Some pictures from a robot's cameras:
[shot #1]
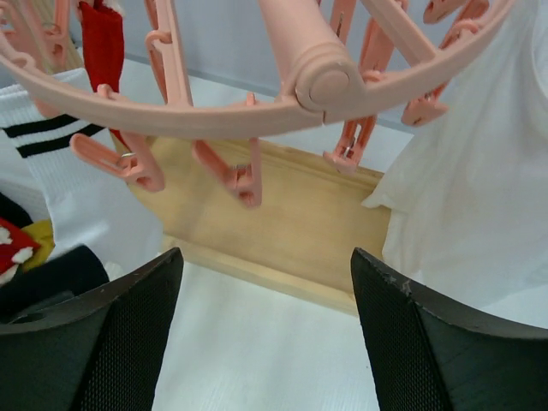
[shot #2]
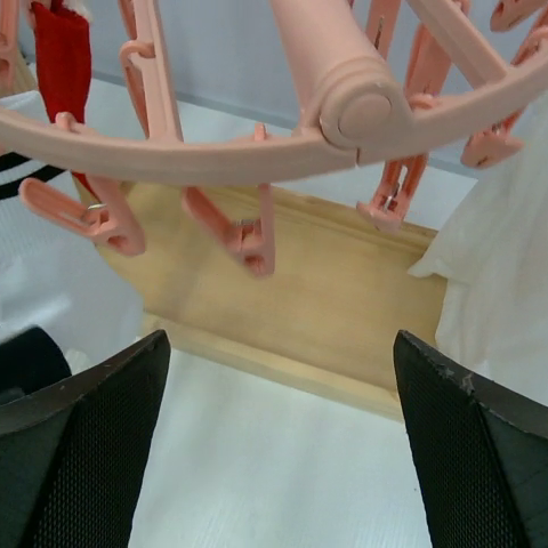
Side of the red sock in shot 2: left.
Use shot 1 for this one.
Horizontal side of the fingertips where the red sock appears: left
